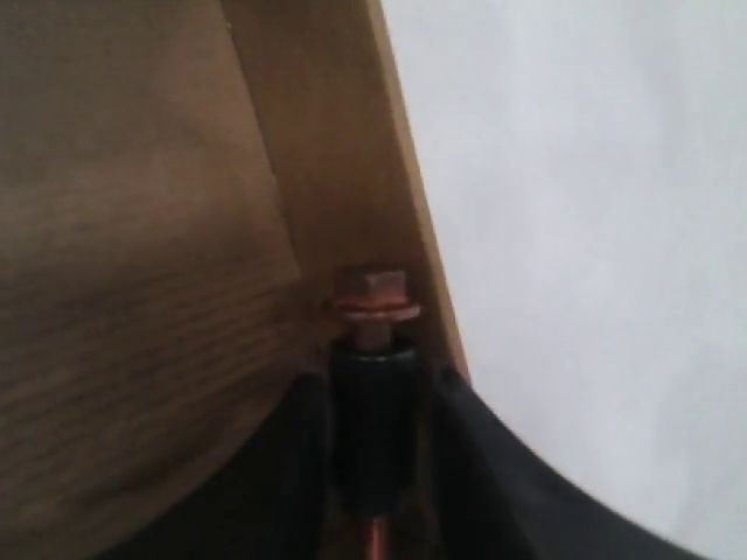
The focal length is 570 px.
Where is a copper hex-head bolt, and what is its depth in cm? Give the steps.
Location: (369, 300)
Opposite edges: (351, 267), (391, 326)
Apparent span = sqrt((391 - 351)**2 + (326 - 267)**2) = 71 px
Real span ~ 1.4 cm
Depth = focal length * real span / apparent span = 570 * 1.4 / 71 = 11.2 cm
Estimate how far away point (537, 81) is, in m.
0.235
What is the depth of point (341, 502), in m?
0.112
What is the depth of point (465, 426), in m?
0.092
